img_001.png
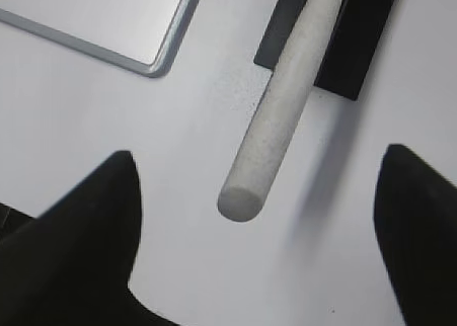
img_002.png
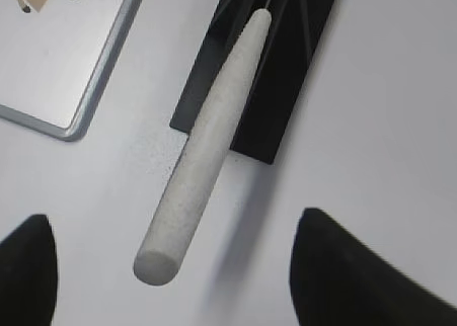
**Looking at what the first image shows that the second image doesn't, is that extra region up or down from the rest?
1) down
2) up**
1)

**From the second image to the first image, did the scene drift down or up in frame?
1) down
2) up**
2)

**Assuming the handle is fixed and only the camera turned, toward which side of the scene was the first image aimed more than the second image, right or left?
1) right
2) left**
2)

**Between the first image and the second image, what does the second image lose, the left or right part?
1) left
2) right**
1)

